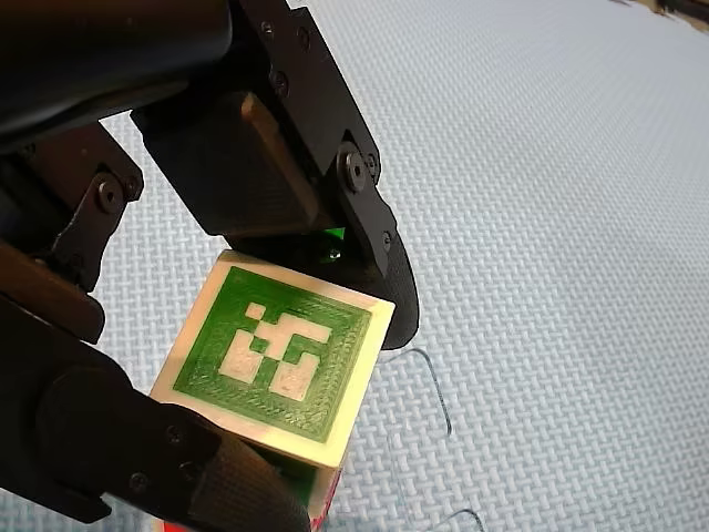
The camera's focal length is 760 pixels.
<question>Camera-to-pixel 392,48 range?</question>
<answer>The depth at pixel 392,48 is 37.6 centimetres.</answer>
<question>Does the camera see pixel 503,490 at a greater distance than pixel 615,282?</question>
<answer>no</answer>
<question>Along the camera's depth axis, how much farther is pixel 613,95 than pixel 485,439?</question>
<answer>Seen from the camera, pixel 613,95 lies further off than pixel 485,439 by about 18.1 centimetres.</answer>
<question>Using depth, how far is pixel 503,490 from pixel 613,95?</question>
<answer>Pixel 503,490 and pixel 613,95 sit about 29.0 centimetres from each other.</answer>
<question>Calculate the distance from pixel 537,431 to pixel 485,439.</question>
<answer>The Euclidean distance from pixel 537,431 to pixel 485,439 measures 1.8 centimetres.</answer>
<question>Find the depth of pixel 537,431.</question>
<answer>Pixel 537,431 appears at a camera distance of 21.2 centimetres.</answer>
